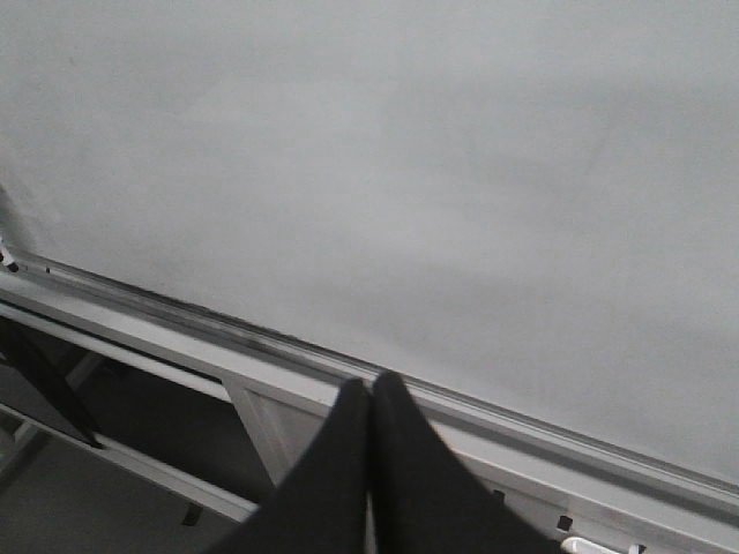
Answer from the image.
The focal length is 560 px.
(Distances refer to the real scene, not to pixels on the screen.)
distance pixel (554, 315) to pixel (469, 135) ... 3.1 in
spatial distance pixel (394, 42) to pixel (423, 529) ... 5.2 in
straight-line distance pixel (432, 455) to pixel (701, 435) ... 7.4 in
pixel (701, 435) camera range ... 8.7 in
